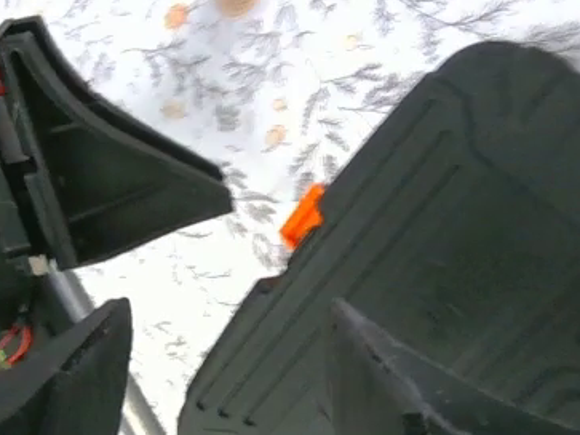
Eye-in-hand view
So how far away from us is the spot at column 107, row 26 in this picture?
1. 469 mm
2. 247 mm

1

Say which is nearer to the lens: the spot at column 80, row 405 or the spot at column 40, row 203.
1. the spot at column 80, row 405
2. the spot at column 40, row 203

1

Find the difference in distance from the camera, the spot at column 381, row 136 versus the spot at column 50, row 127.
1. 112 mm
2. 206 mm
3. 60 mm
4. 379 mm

3

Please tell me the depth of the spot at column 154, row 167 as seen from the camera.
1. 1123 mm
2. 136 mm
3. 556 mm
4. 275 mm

4

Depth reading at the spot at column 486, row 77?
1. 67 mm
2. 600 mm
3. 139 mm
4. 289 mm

4

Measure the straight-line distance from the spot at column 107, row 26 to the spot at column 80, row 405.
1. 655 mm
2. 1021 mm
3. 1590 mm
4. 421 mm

4

